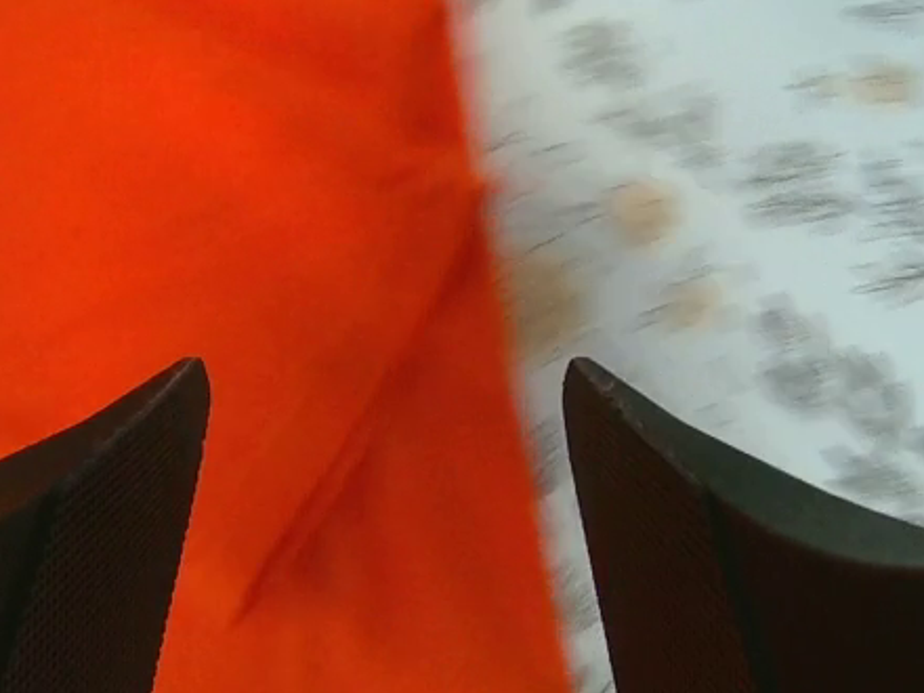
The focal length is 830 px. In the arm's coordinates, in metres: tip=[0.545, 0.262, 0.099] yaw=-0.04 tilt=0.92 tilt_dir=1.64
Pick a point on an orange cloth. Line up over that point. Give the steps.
Orange cloth: pixel (85, 114)
Where the gripper would land: (428, 351)
Error right in the picture ≈ -0.096 m
Error up in the picture ≈ 0.066 m
Picture right, in the arm's axes = (cos(yaw), sin(yaw)) = (cos(-0.04), sin(-0.04)) = (0.999, -0.040)
Picture up, in the arm's axes = (-sin(yaw), cos(yaw)) = (0.040, 0.999)
Move = error right · picture right + error up · picture up = -0.096 · (0.999, -0.040) + 0.066 · (0.040, 0.999) = (-0.093, 0.070) m
Goal = tip + move = (0.545, 0.262) + (-0.093, 0.070) = (0.452, 0.332) m
Distance to move = √((-0.093)² + 0.070²) = 0.116 m
Already lined up (within 0.02 m)? 0.116 ≥ 0.02, so no
